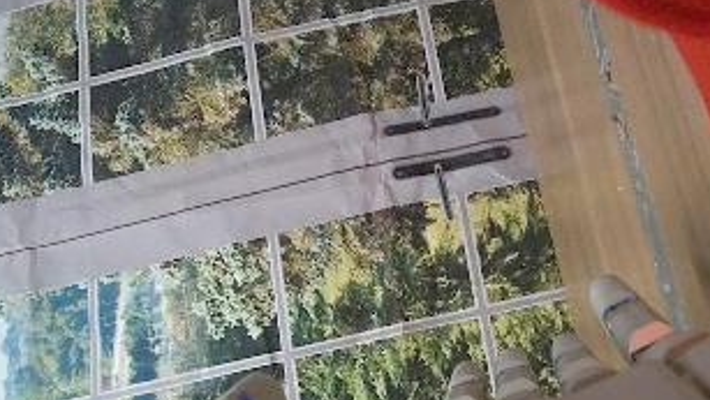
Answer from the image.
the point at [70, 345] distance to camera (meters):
0.570
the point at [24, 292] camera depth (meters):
0.601
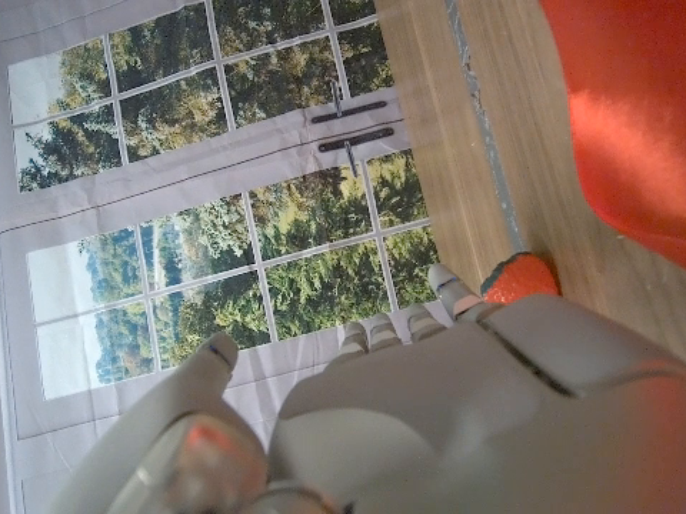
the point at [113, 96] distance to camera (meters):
0.566
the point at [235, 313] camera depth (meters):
0.510
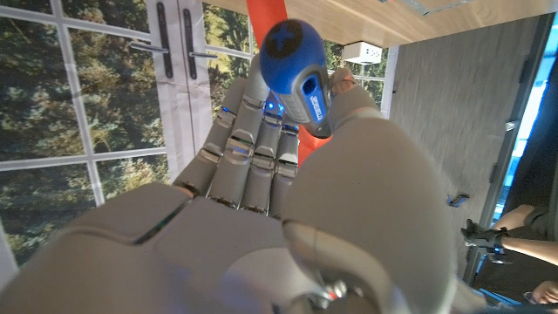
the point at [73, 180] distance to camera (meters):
0.335
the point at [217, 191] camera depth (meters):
0.099
